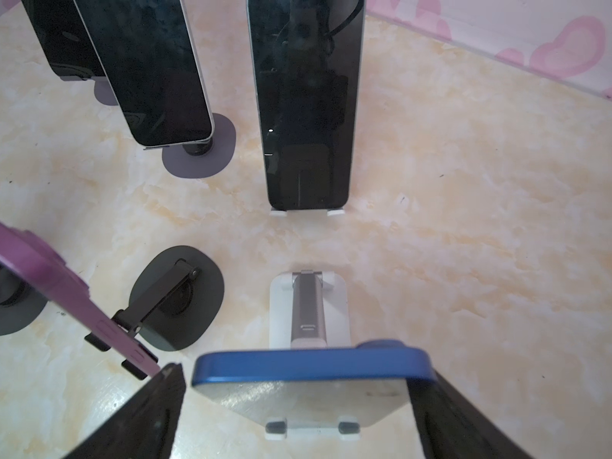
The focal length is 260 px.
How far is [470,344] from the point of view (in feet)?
0.698

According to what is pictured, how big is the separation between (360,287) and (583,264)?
193 millimetres

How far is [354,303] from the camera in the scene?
0.224m

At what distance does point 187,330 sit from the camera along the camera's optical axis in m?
0.217

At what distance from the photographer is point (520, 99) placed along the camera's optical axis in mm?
296

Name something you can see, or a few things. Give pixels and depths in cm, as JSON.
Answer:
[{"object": "white folding phone stand", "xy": [308, 306], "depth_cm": 17.6}, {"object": "blue-edged phone", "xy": [310, 367], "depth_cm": 7.0}]

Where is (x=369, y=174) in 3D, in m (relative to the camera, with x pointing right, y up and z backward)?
(0.064, 0.052, -0.267)

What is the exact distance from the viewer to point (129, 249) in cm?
24.3

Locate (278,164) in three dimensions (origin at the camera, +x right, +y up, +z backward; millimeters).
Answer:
(-23, 49, -209)

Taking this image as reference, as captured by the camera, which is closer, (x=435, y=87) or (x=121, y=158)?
(x=121, y=158)

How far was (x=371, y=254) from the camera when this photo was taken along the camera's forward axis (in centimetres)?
23.9

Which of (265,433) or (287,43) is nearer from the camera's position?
(287,43)

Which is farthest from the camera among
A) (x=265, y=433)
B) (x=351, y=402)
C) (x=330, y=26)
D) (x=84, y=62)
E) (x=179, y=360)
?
(x=84, y=62)

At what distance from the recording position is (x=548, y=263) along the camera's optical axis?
23.4 cm

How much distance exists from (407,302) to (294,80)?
0.186 metres

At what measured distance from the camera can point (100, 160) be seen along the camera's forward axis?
28.0 cm

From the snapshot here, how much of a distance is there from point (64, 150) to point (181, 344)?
259mm

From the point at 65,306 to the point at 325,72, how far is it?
18.0cm
